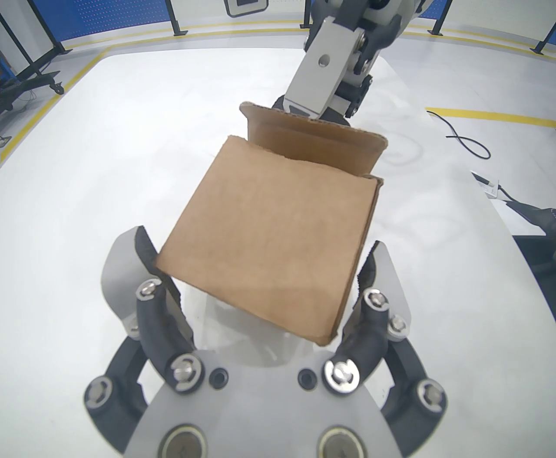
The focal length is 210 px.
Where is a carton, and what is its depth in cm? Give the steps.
Location: (278, 208)
Edges: (241, 308), (322, 121)
Size in the image = √((322 - 241)² + (308 - 121)²) = 204 px
Real size ≈ 9.3 cm
Depth = focal length × real size / size in the image = 210 × 9.3 / 204 = 9.6 cm
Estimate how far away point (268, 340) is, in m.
0.146
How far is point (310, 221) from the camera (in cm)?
10.0
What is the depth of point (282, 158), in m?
0.117
